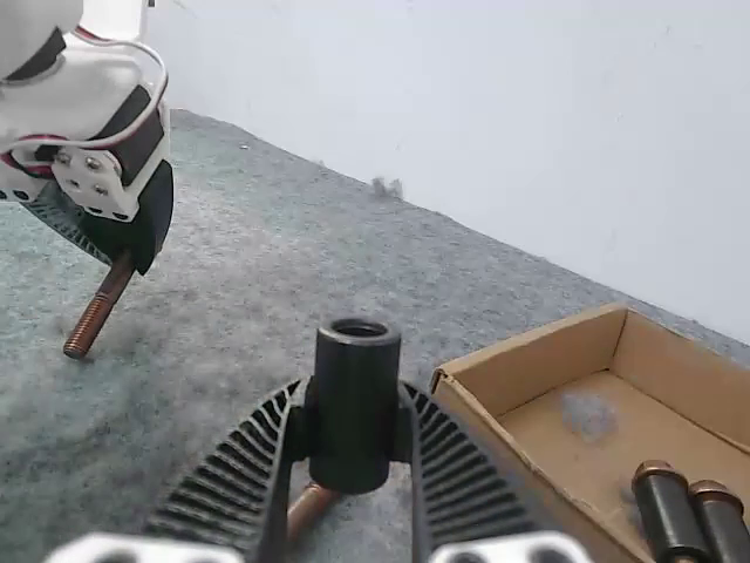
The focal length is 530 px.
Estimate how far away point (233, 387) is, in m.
0.233
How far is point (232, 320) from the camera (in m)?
0.280
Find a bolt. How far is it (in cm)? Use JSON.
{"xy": [89, 325], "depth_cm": 22.3}
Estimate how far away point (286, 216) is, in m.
0.428
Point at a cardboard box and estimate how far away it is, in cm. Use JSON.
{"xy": [677, 398], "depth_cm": 27.0}
